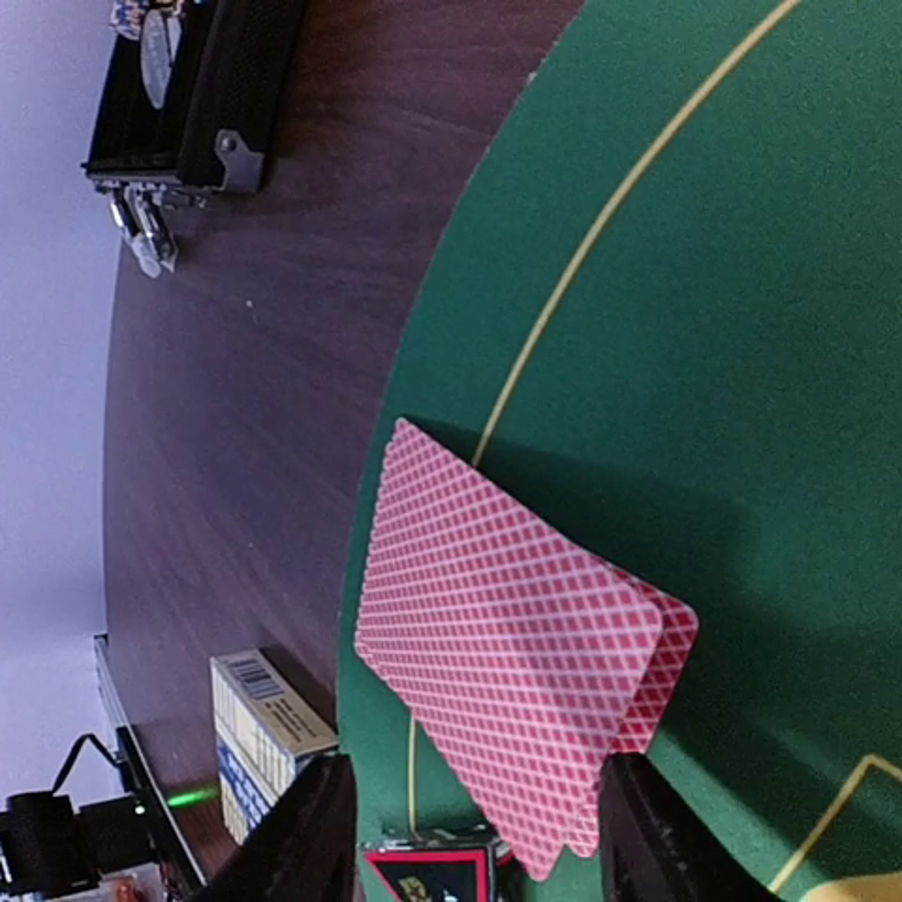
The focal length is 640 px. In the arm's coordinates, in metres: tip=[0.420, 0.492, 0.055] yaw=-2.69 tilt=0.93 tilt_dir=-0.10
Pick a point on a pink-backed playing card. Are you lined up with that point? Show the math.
Pink-backed playing card: pixel (536, 658)
Spot straight below the gripper: (553, 753)
Gap right in the image ≈ -0.006 m
Gap up in the image ≈ 0.016 m
Image right, in the arm's axes = (cos(yaw), sin(yaw)) = (cos(-2.69), sin(-2.69)) = (-0.900, -0.436)
Image up, in the arm's axes = (-sin(yaw), cos(yaw)) = (0.436, -0.900)
Move = gap right * image right + gap up * image up = -0.006 * (-0.900, -0.436) + 0.016 * (0.436, -0.900) = (0.012, -0.012) m
New position = tip + move = (0.420, 0.492) + (0.012, -0.012) = (0.432, 0.480) m
Length of the move = sqrt(0.012^2 + (-0.012)^2) = 0.017 m
Lined up (within 0.02 m)? 0.017 < 0.02, so yes
